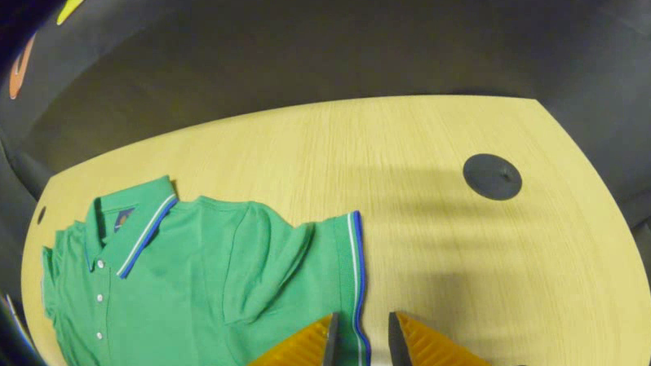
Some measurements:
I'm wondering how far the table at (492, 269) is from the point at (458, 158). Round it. 0.12 meters
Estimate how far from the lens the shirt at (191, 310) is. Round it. 0.15 meters
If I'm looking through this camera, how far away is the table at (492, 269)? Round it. 0.14 meters
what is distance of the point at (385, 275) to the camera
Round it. 0.15 meters
